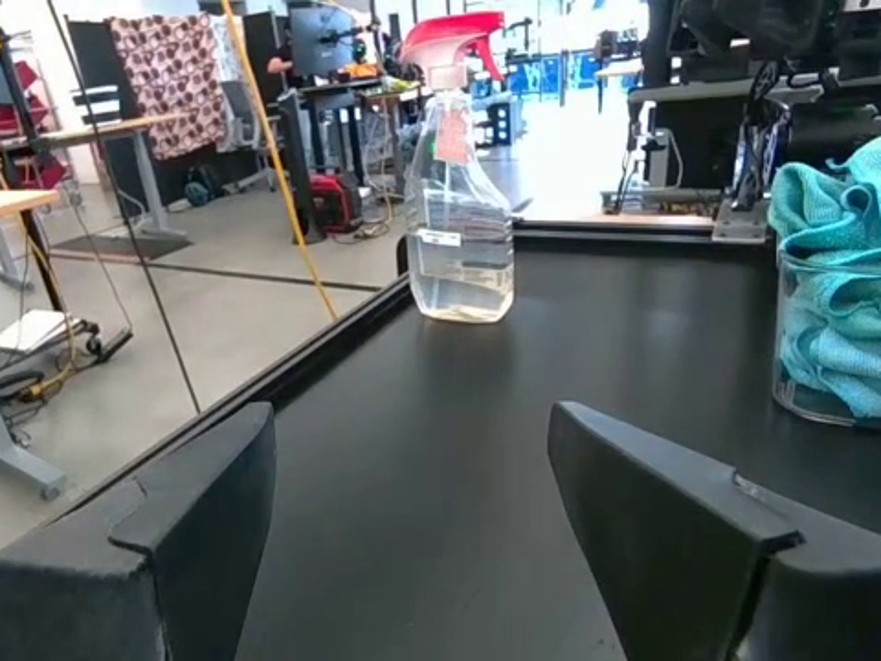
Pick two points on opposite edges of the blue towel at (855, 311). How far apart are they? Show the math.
True span ~ 16.9 cm
Endpoints: (855, 155), (855, 414)
Span in the image = 414 - 155 = 259 px
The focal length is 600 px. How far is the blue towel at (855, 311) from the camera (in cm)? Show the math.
Depth = focal length * true span / span in the image = 600 * 16.9 / 259 = 39.2 cm
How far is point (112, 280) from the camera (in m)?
3.810
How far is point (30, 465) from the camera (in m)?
1.888
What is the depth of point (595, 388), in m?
0.453
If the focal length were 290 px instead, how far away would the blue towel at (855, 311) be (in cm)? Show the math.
Depth = focal length * true span / span in the image = 290 * 16.9 / 259 = 18.9 cm
